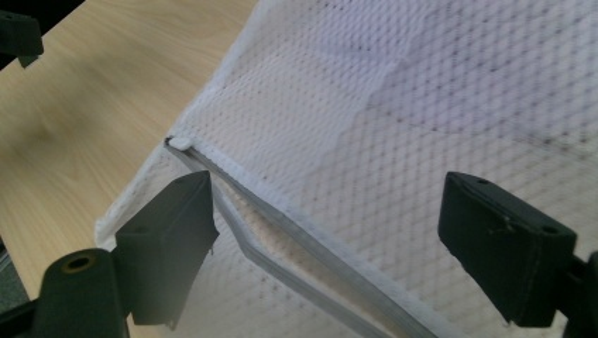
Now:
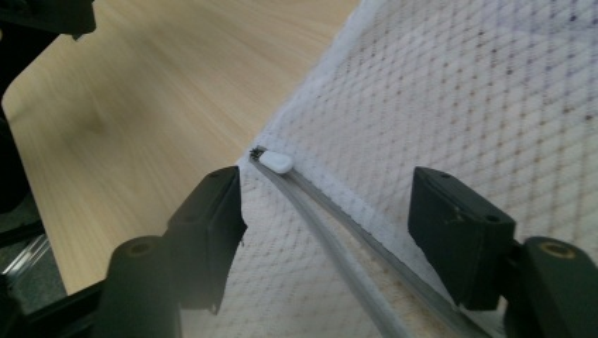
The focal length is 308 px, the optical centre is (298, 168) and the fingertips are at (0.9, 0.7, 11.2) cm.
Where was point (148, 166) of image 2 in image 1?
[88, 161]
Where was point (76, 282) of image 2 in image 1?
[27, 264]
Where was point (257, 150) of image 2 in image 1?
[168, 138]
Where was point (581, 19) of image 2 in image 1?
[361, 47]
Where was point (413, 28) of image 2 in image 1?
[271, 53]
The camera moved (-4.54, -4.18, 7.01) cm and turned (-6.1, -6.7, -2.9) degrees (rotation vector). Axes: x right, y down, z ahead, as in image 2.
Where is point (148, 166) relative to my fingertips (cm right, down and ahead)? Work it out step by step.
In image 1: (88, 161)
Lens distortion: small
Without the rotation = (88, 161) rotated by (6.1, 6.7, 2.9) degrees = (137, 120)
Parallax in y = 120 - 166 = -46 px
Pixels from centre = 120 - 168 = -48 px
Depth = (focal length * move down - pixels from centre * move ahead) / parallax = (308 * (-4.18) - (-48) * 7.01) / (-46) = (-1287.44 - (-336.48)) / (-46) = -950.96 / (-46) = 20.7 cm
Right of the camera = (x - centre x) * depth / focal length = (148 - 298) * 20.7 / 308 = -10.1 cm
Down from the camera = (y - centre y) * depth / focal length = (166 - 168) * 20.7 / 308 = -0.1 cm
From the fingertips = (right, down, depth) - fingertips = (-10.1, -0.1, 20.7) - (0.9, 0.7, 11.2) = (-11.0, -0.8, 9.5) cm
Would closing now pinch that exact spot? no
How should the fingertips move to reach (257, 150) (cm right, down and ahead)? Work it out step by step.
In image 1: (168, 138)
Lens distortion: small
Without the rotation = (168, 138) rotated by (6.1, 6.7, 2.9) degrees = (209, 101)
Parallax in y = 101 - 150 = -49 px
Pixels from centre = 101 - 168 = -67 px
Depth = (focal length * move down - pixels from centre * move ahead) / parallax = (308 * (-4.18) - (-67) * 7.01) / (-49) = (-1287.44 - (-469.67)) / (-49) = -817.77 / (-49) = 16.7 cm
Right of the camera = (x - centre x) * depth / focal length = (257 - 298) * 16.7 / 308 = -2.2 cm
Down from the camera = (y - centre y) * depth / focal length = (150 - 168) * 16.7 / 308 = -1.0 cm
From the fingertips = (right, down, depth) - fingertips = (-2.2, -1.0, 16.7) - (0.9, 0.7, 11.2) = (-3.1, -1.7, 5.5) cm
Would closing now pinch that exact spot? no
